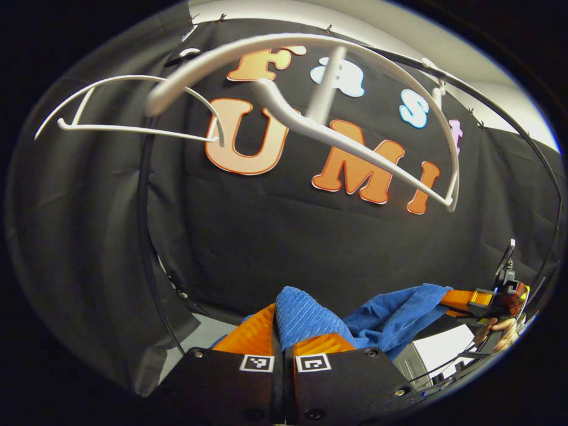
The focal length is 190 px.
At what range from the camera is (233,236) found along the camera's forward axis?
0.791 metres

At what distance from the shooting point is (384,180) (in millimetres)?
729

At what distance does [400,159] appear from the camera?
0.705m

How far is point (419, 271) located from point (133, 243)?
1644mm

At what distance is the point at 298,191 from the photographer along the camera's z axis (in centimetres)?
71.7

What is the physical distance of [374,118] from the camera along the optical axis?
0.633 m

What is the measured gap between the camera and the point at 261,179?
2.277 ft

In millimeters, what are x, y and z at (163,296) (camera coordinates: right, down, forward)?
(-624, 486, 741)

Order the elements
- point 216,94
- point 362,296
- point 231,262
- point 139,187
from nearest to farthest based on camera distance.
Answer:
1. point 139,187
2. point 216,94
3. point 231,262
4. point 362,296

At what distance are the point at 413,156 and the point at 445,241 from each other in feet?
2.490

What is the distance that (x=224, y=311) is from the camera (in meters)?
0.974

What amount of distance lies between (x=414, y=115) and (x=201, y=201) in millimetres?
1084

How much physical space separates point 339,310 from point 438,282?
0.910 meters

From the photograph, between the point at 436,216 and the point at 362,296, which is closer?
the point at 436,216

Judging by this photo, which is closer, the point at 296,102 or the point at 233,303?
the point at 296,102

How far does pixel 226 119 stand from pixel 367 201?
0.679m

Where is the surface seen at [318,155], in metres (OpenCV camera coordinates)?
(0.125, -0.240, 0.664)

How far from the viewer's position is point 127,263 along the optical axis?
58.2 cm

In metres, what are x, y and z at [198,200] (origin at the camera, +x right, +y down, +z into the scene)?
(-0.353, -0.061, 0.724)

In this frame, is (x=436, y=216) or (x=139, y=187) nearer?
(x=139, y=187)

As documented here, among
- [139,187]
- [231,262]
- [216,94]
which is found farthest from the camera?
[231,262]

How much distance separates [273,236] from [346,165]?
446 mm

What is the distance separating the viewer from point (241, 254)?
0.823m
